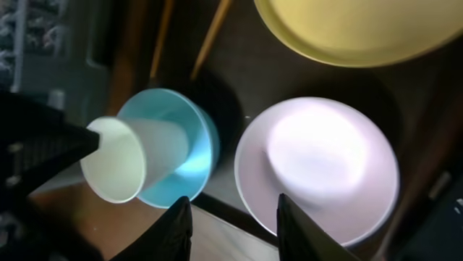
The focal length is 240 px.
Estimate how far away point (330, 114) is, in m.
0.19
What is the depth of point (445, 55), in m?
0.18
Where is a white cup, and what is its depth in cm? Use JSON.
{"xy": [142, 151], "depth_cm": 18.7}
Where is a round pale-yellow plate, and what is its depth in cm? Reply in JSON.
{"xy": [346, 32], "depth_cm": 20.2}
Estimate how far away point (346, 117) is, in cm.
17.8
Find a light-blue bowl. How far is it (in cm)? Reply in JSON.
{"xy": [158, 104], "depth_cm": 25.2}
